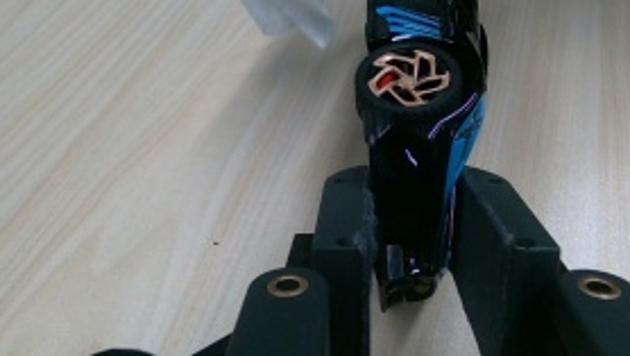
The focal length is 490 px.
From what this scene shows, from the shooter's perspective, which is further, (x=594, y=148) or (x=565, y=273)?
(x=594, y=148)

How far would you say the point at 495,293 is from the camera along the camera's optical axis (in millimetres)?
75

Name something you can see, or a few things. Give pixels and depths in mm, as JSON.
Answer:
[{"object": "toy car", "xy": [418, 116], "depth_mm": 79}]

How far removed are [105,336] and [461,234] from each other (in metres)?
0.107

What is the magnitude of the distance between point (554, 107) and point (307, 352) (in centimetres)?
15.4

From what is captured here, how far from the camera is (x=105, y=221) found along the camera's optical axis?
0.169 m

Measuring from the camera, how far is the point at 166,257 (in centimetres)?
15.8

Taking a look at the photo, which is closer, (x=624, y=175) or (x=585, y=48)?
(x=624, y=175)

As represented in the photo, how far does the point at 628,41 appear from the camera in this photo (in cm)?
19.0

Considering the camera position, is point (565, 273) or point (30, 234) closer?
point (565, 273)

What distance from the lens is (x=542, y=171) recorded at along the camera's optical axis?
0.158 m

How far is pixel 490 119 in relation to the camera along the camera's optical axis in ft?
0.572

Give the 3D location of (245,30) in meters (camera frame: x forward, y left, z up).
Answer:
(0.222, 0.030, 0.065)

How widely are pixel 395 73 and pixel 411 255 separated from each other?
3.3 centimetres

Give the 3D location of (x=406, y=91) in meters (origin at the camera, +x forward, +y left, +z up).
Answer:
(0.081, -0.016, 0.014)

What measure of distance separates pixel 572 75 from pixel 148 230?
0.164m

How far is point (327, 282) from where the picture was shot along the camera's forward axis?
0.073m

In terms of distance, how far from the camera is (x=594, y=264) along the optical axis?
136 millimetres
